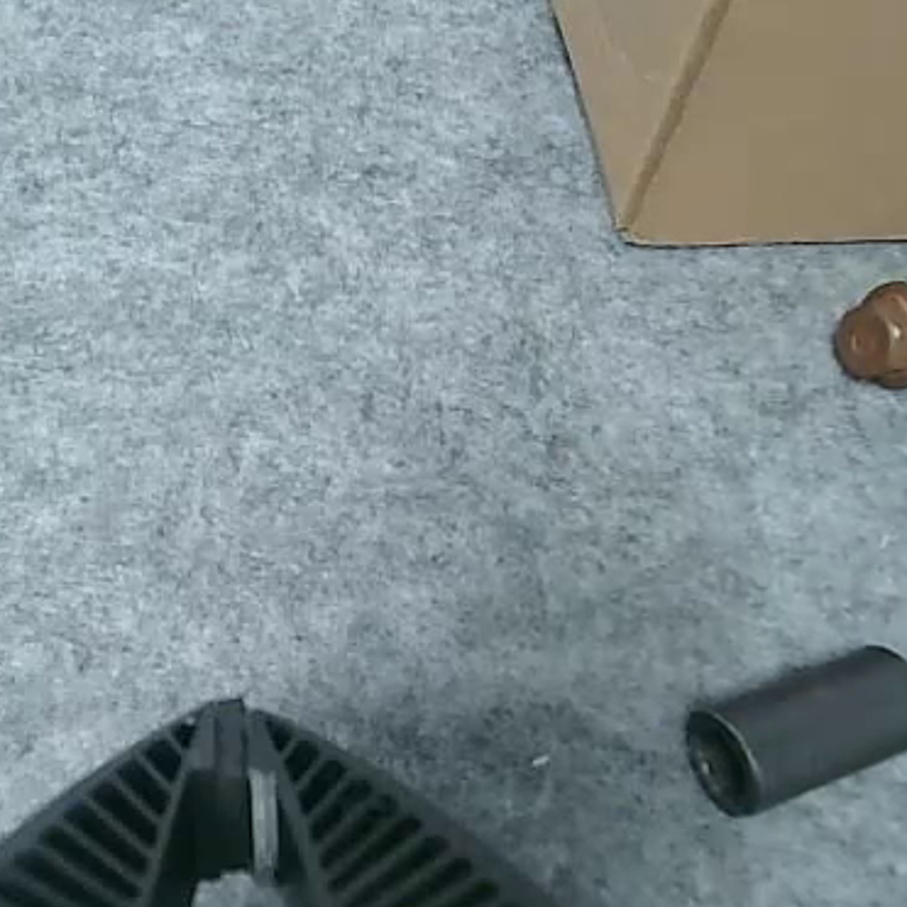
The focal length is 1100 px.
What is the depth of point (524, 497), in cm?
20.6
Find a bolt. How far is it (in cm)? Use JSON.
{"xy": [905, 331], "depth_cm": 21.0}
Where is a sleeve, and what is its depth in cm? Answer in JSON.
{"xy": [807, 729], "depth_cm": 17.2}
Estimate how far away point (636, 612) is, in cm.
19.7
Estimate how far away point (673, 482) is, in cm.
20.9
